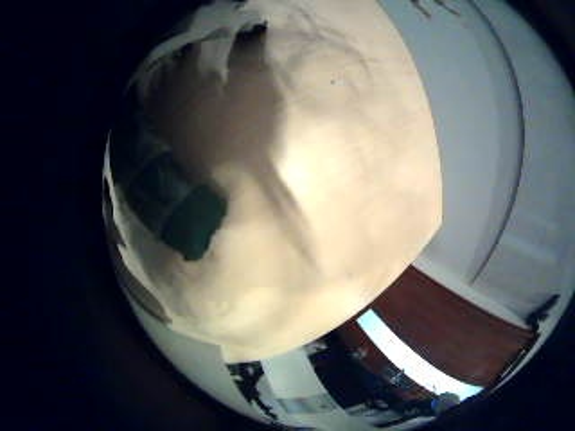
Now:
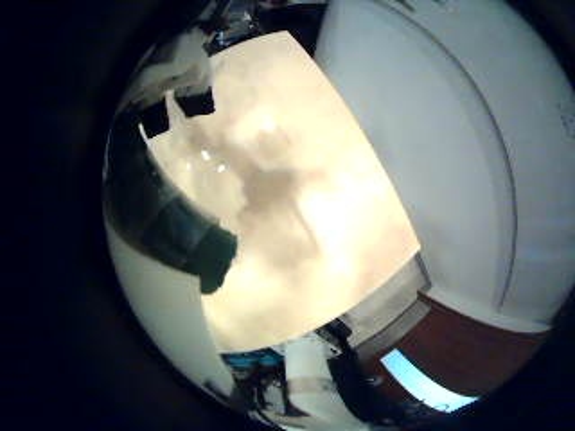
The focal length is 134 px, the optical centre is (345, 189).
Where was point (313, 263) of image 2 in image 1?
[252, 283]
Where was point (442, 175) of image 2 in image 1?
[443, 132]
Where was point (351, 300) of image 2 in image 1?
[341, 317]
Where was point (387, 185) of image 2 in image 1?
[423, 104]
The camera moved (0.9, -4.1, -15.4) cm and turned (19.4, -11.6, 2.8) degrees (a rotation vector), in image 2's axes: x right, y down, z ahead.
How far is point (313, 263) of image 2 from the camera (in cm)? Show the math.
In image 1: (252, 283)
Lens distortion: too large to triangulate
Depth by eye ≈ 20.2 cm
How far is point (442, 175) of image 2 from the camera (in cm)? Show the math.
In image 1: (443, 132)
Lens distortion: too large to triangulate
Depth by eye ≈ 58.6 cm
